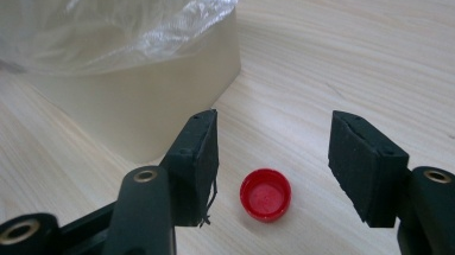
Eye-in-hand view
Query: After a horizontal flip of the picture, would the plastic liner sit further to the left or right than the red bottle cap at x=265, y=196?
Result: right
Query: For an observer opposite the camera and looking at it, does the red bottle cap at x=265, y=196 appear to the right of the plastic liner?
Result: no
